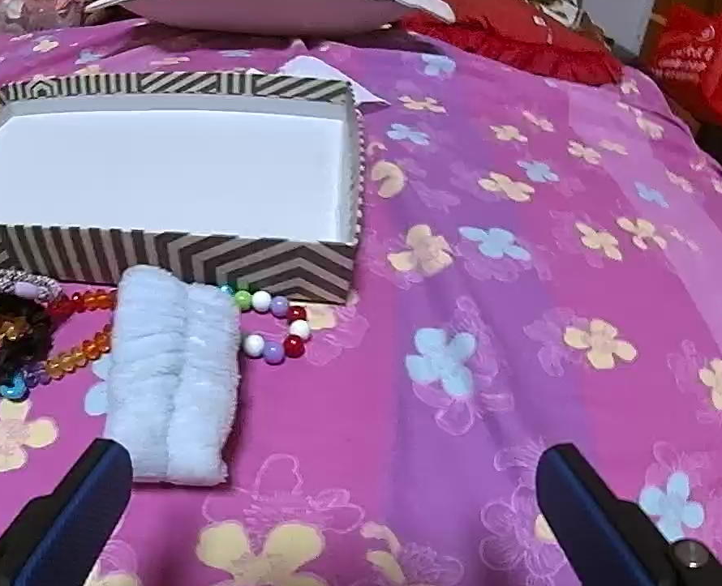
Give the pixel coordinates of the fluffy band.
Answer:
[181,381]

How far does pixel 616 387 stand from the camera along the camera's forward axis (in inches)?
8.91

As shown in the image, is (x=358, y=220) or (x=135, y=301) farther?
(x=358, y=220)

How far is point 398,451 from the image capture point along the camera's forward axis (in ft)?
0.612

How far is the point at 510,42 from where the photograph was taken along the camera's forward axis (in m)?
0.616

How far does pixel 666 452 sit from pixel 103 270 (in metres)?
0.285

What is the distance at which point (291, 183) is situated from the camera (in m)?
0.316

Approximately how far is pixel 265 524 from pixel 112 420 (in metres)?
0.063

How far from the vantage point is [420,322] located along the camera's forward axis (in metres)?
0.241

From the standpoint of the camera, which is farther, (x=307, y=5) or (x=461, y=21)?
(x=461, y=21)

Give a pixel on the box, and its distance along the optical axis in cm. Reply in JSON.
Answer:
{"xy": [109, 255], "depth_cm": 20.8}

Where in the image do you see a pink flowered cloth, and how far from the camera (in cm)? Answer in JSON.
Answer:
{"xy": [516, 318], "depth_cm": 25.3}

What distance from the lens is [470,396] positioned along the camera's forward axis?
208 millimetres

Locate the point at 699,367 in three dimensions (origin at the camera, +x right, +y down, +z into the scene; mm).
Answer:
(205, 43, 246)

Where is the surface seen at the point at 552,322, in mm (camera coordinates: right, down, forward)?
(104, 16, 256)

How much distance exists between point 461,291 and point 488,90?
0.354 meters

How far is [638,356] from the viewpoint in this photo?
246mm

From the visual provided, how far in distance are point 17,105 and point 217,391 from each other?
0.398 metres

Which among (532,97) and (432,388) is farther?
(532,97)

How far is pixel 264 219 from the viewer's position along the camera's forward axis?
0.282 metres

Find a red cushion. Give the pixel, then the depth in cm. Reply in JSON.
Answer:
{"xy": [516, 34], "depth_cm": 61.3}

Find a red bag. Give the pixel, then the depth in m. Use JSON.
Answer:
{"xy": [718, 60], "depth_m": 0.794}
